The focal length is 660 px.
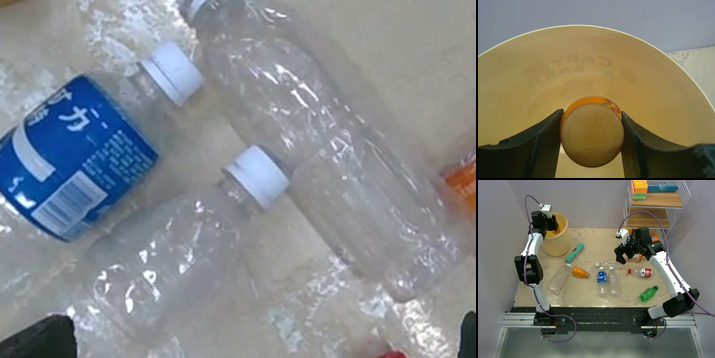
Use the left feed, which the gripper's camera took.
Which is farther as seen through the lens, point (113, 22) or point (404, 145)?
point (113, 22)

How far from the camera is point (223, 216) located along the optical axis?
1.153ft

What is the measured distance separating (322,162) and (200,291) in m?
0.096

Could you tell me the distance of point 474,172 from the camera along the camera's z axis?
1.077ft

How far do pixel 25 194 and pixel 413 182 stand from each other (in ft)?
0.625

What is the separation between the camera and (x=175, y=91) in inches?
13.85

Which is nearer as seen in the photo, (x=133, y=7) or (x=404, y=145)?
(x=404, y=145)

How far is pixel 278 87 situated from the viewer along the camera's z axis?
0.342 m

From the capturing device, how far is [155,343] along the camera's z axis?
14.20 inches

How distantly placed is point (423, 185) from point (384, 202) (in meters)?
0.021

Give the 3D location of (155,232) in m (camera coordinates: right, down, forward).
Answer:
(-0.044, 0.029, 0.355)

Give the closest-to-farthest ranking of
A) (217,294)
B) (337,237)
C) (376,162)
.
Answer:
(376,162) → (337,237) → (217,294)

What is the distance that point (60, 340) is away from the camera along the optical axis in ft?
0.455

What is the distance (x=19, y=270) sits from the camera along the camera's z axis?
357 millimetres

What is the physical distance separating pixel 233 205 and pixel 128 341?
0.093 meters

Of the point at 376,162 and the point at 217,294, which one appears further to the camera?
the point at 217,294

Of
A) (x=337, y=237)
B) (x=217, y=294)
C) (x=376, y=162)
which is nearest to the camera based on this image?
(x=376, y=162)

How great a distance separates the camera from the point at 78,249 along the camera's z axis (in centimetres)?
39.1

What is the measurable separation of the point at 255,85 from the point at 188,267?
3.98 inches

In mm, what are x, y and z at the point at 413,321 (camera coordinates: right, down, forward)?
(105, 85, 383)

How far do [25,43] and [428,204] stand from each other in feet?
0.811

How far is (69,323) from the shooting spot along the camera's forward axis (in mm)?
147

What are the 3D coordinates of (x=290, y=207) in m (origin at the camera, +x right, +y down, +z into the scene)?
(0.031, 0.017, 0.389)
